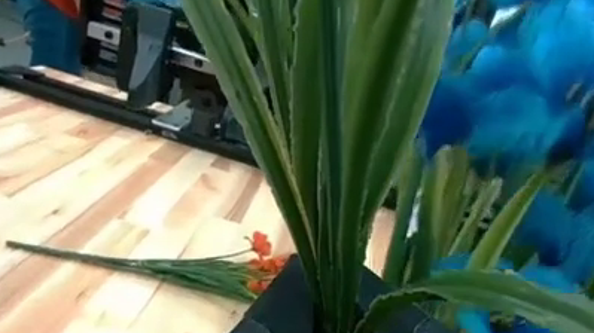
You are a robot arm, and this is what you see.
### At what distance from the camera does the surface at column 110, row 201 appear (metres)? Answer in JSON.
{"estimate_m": 0.579}

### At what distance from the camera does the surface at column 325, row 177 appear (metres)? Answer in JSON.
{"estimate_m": 0.086}

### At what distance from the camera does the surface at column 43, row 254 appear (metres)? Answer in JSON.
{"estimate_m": 0.446}

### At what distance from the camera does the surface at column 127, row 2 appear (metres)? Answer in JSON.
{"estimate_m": 0.300}

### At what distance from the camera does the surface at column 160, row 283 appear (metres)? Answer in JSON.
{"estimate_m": 0.460}

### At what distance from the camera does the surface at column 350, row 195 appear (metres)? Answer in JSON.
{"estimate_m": 0.086}

